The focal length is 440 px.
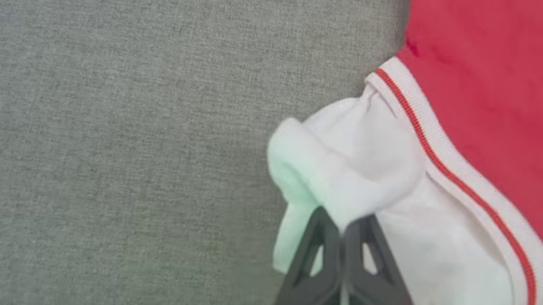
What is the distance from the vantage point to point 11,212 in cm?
18.1

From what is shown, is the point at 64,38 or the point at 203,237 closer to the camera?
the point at 203,237

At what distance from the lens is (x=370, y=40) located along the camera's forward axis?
0.677 ft

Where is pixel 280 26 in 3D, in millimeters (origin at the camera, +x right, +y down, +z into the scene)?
(4, -58, 208)

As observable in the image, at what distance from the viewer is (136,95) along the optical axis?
19.6 cm

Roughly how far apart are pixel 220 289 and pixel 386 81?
0.361 ft

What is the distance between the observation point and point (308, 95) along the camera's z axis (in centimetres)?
19.6

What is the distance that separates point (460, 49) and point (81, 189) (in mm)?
174

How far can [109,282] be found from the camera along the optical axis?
0.17m

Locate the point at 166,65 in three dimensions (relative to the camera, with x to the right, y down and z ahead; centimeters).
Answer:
(-4.4, -3.7, 20.1)

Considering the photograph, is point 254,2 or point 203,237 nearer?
point 203,237

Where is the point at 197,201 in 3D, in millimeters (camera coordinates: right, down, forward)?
(-28, 20, 181)

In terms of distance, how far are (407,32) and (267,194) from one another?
101 millimetres

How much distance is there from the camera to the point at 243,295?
170mm

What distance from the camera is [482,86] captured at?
0.641 ft

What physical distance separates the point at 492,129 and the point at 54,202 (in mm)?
183

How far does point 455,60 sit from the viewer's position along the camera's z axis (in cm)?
20.0

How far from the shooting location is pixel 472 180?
16.0 centimetres

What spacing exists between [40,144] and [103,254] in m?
0.05

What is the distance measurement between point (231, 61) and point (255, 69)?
1.1cm
